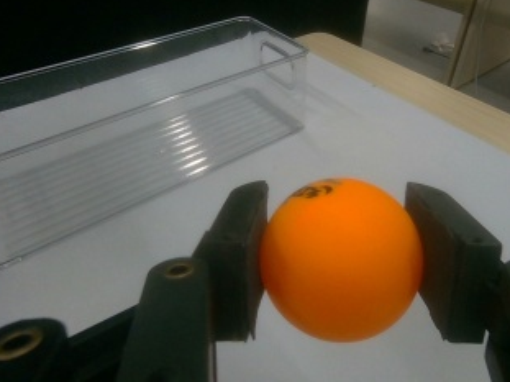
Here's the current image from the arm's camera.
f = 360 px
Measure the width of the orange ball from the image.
0.035 m.
